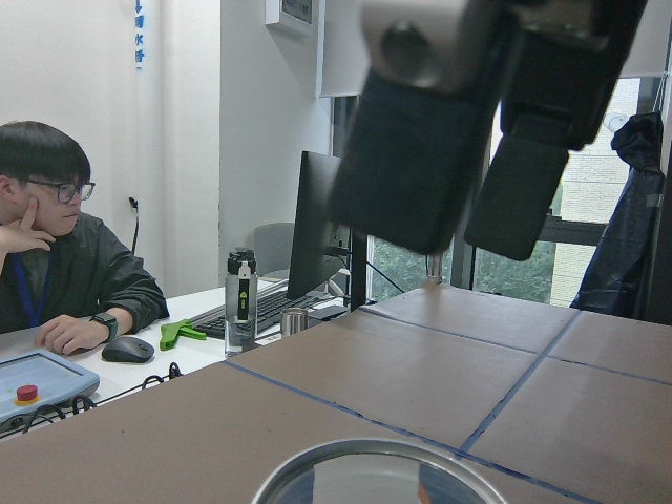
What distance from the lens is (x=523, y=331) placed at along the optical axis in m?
1.006

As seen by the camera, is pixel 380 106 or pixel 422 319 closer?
pixel 380 106

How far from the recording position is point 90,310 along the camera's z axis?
126.4cm

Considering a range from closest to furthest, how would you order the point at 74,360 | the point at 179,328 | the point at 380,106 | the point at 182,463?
the point at 380,106, the point at 182,463, the point at 74,360, the point at 179,328

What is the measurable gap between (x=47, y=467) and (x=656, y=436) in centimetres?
69.7

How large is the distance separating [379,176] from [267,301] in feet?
4.525

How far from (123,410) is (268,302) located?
0.852m

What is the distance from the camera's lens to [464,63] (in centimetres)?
8.4

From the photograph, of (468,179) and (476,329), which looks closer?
(468,179)

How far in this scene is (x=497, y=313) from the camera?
1.135 m

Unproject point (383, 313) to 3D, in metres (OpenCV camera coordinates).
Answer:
(0.106, 0.131, 1.095)

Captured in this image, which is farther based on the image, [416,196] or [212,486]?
[212,486]

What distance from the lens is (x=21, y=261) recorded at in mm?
1118

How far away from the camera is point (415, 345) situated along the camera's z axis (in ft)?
2.918

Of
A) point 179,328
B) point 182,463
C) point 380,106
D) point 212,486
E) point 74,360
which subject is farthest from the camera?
point 179,328

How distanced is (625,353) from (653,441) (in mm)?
345

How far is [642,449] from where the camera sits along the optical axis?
568 millimetres

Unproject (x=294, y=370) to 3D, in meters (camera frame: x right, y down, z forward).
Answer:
(-0.065, 0.179, 0.757)

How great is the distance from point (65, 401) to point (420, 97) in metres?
0.885

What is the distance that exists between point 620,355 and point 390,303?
1.601 feet

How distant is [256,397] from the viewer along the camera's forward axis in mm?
660

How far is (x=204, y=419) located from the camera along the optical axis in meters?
0.597

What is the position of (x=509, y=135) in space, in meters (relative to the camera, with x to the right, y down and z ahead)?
(0.063, -0.043, 0.178)
